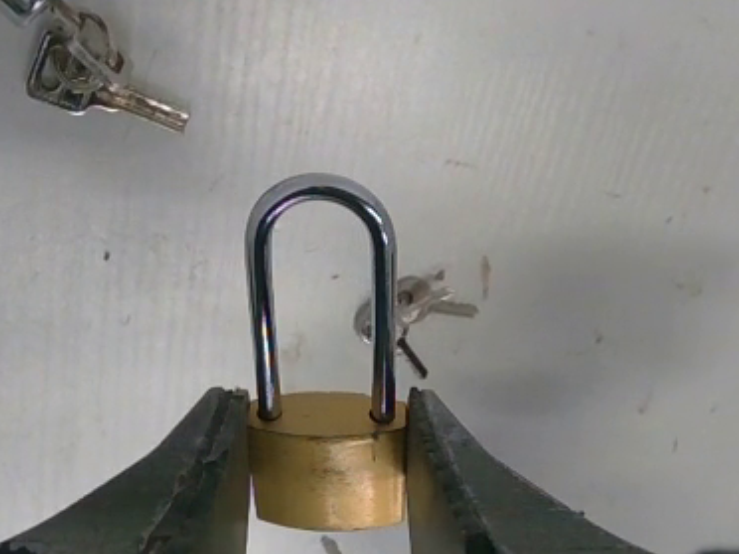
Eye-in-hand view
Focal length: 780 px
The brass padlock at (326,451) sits 144 mm from the camera.
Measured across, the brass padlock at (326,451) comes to 26 mm.
